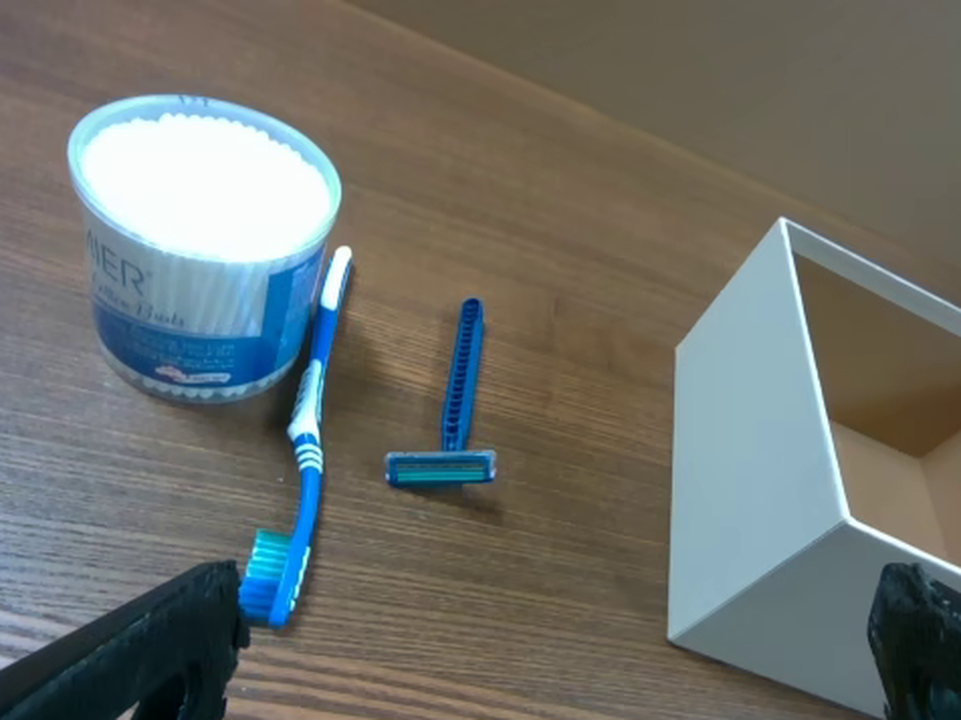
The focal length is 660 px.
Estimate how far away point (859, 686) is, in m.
0.268
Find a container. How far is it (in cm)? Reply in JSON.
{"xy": [198, 315], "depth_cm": 21.4}
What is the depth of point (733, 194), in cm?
59.5
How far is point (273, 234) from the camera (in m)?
0.216
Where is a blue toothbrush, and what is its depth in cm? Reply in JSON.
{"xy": [279, 557], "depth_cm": 21.8}
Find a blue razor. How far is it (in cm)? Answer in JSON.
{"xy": [449, 466], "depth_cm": 25.8}
